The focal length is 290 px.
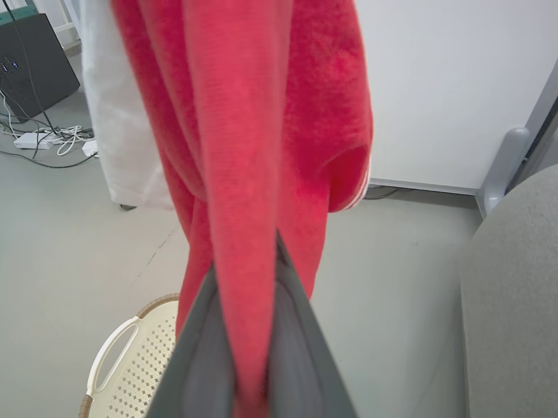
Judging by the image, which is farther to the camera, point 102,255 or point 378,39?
point 102,255

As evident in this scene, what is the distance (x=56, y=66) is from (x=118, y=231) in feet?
5.193

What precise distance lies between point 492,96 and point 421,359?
49.6 cm

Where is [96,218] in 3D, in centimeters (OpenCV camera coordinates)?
(-55.6, 2.9, 81.3)

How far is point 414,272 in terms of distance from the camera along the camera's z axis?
62.7 centimetres

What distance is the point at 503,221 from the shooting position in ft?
1.261

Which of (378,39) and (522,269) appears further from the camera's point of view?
(378,39)

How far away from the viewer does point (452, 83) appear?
547 mm

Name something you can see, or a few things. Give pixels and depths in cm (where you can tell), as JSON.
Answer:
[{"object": "red fabric", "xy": [256, 116]}, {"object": "cream basket", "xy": [129, 366], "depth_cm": 40.5}, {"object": "dark box", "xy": [24, 64], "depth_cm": 138.2}]

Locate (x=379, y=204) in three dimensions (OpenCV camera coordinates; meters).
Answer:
(0.268, -0.014, 0.787)

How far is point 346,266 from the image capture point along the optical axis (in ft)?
2.121

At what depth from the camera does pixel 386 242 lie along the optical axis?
2.270 feet

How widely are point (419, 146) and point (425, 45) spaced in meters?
0.209

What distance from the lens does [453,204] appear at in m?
0.766

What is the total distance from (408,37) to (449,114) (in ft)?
0.583

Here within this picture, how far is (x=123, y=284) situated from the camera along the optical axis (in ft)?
2.089

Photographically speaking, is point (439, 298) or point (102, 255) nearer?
point (439, 298)

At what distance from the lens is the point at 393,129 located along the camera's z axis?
640 millimetres
